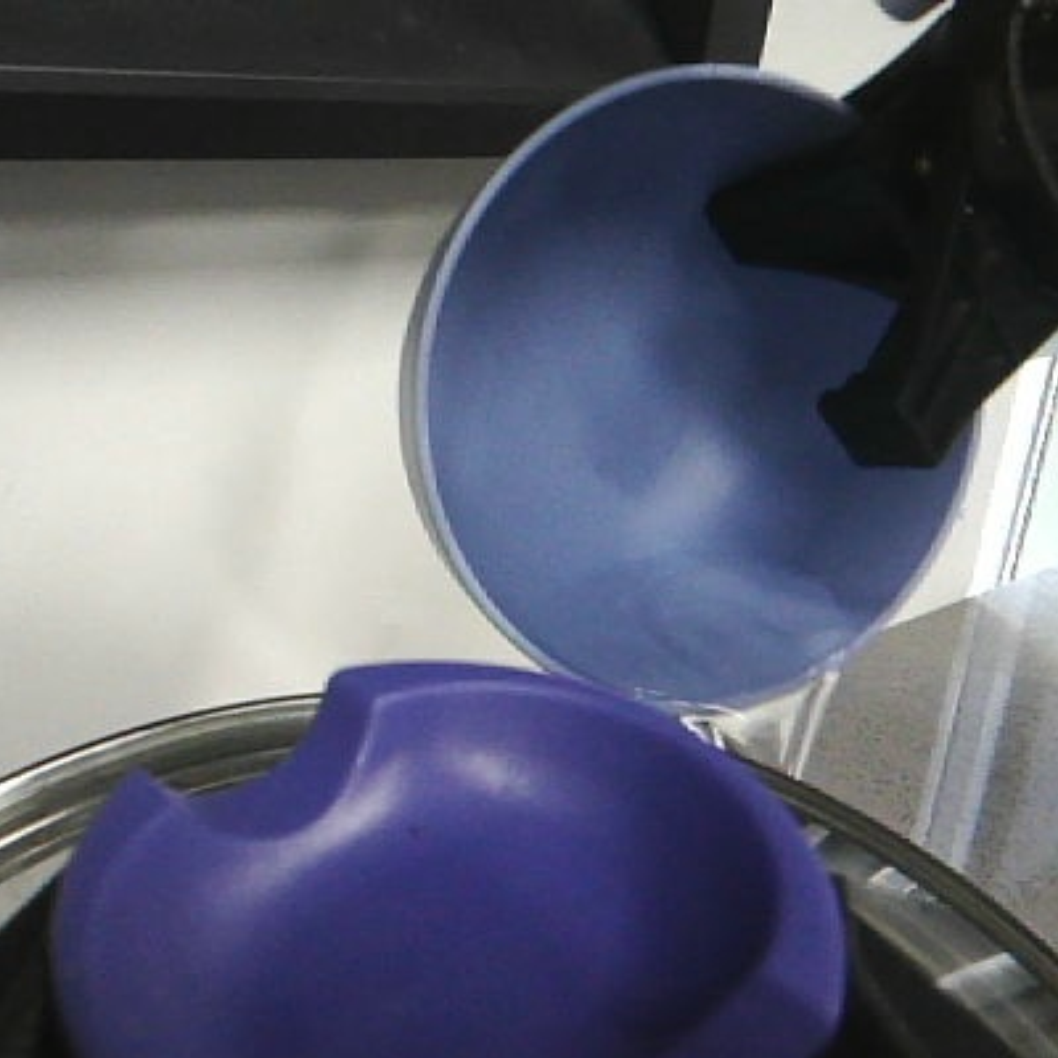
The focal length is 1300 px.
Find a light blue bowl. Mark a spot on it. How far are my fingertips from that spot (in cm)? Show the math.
Where the fingertips would meet: at (441, 952), depth ≈ 11.6 cm
Light blue bowl: at (641, 495), depth ≈ 36.3 cm
Ahead = object depth − fingertip depth = 36.3 − 11.6 = 24.7 cm
Right of the fingertips ≈ 5.5 cm
Down from the fingertips ≈ -5.7 cm
Straight-line distance = √(ahead² + right² + down²) = √(24.7² + 5.5² + (-5.7)²) = 25.9 cm
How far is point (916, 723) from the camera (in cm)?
72.5
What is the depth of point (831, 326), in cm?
36.0
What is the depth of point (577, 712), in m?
0.119
